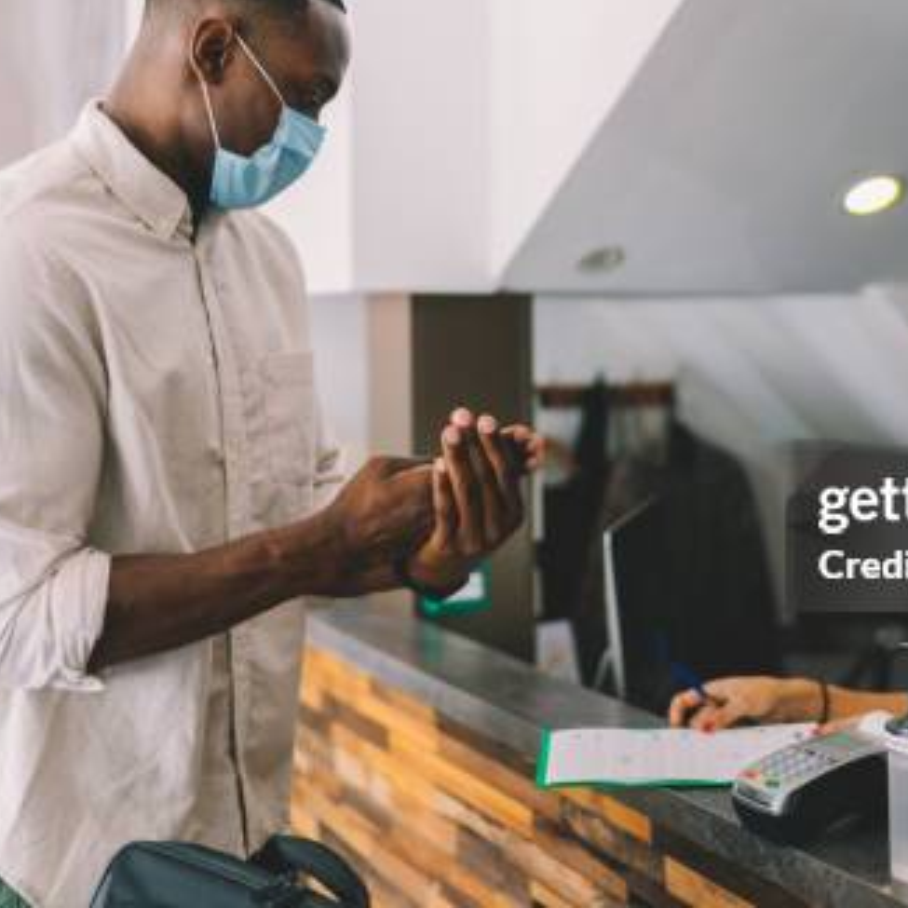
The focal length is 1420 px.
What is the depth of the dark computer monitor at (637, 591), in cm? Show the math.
Edges: (649, 498), (648, 710)
True size parallel to the image plane ≈ 34.0 cm
Apparent size = sqrt((649 - 648)^2 + (710 - 498)^2) = 212 px
Depth = focal length * true size / apparent size = 1420 * 34.0 / 212 = 227.7 cm
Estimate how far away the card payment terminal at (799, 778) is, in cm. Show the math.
Edges: (733, 809), (887, 753)
True size parallel to the image plane ≈ 16.7 cm
Apparent size = sqrt((887 - 733)^2 + (809 - 753)^2) = 164 px
Depth = focal length * true size / apparent size = 1420 * 16.7 / 164 = 144.6 cm
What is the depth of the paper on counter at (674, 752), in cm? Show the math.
Edges: (541, 742), (810, 737)
True size parallel to the image plane ≈ 32.7 cm
Apparent size = sqrt((810 - 541)^2 + (742 - 737)^2) = 269 px
Depth = focal length * true size / apparent size = 1420 * 32.7 / 269 = 172.6 cm
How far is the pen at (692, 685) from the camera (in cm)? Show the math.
Edges: (672, 661), (712, 703)
True size parallel to the image plane ≈ 7.6 cm
Apparent size = sqrt((712 - 672)^2 + (703 - 661)^2) = 58 px
Depth = focal length * true size / apparent size = 1420 * 7.6 / 58 = 186.1 cm
